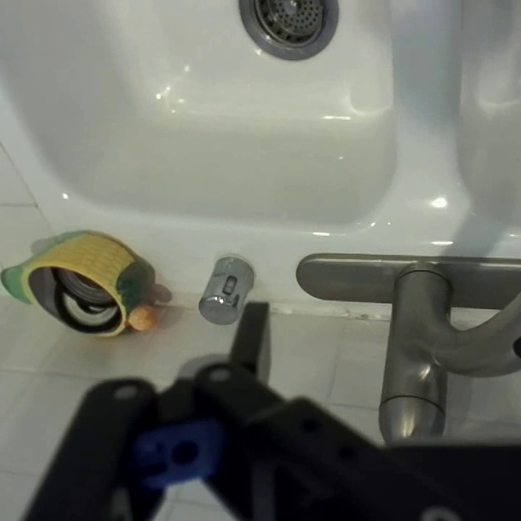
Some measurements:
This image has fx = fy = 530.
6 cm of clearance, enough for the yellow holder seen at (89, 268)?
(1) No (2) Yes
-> (1)
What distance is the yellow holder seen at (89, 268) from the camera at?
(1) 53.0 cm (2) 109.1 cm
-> (1)
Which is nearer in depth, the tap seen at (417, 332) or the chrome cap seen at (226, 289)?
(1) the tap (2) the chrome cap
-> (1)
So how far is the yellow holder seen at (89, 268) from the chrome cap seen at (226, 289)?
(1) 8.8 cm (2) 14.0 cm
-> (2)
